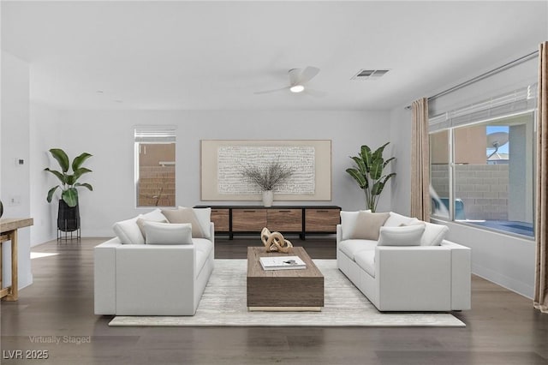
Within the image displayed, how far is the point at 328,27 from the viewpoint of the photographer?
3.44 m

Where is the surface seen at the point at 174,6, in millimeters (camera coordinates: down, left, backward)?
(-1380, 782, -2992)

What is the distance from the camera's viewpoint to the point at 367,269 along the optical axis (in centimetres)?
369

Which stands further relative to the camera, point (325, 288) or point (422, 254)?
point (325, 288)

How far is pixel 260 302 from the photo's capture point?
3.35m

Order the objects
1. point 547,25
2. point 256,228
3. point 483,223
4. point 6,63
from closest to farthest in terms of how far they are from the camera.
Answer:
point 547,25
point 6,63
point 483,223
point 256,228

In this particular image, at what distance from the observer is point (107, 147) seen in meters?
7.84

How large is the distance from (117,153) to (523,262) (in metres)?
7.13

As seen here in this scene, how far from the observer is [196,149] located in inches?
311

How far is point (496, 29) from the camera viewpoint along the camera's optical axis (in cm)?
344

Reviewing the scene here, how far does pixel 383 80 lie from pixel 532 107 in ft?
6.32

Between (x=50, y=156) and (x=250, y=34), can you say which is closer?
(x=250, y=34)

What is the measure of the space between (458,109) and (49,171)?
733cm

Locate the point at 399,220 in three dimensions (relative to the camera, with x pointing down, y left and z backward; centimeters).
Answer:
(45, -147, -447)

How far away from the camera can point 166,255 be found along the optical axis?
3279mm

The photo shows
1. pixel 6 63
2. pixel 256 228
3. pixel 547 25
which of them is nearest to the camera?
pixel 547 25

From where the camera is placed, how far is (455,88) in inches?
213

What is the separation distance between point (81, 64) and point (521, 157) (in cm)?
528

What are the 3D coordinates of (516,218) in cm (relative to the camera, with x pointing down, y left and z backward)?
(43, -286, -450)

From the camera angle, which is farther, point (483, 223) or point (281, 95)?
point (281, 95)

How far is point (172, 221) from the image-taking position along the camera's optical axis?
4758mm

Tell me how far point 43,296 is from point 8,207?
1.08 meters

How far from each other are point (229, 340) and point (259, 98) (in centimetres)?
459
